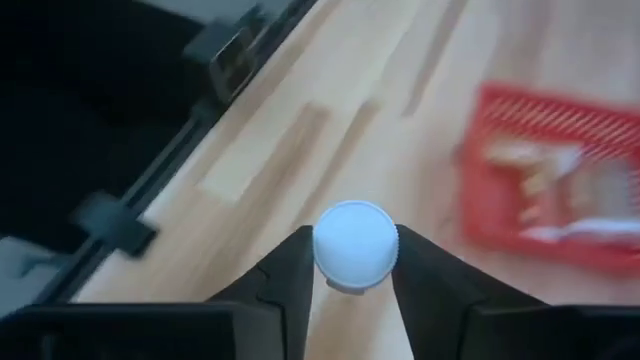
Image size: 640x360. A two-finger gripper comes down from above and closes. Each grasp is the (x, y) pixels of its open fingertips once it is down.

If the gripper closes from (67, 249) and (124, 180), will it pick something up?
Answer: Yes

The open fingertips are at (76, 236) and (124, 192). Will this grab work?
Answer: Yes

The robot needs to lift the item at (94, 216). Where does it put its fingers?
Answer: [[66, 259], [154, 191]]

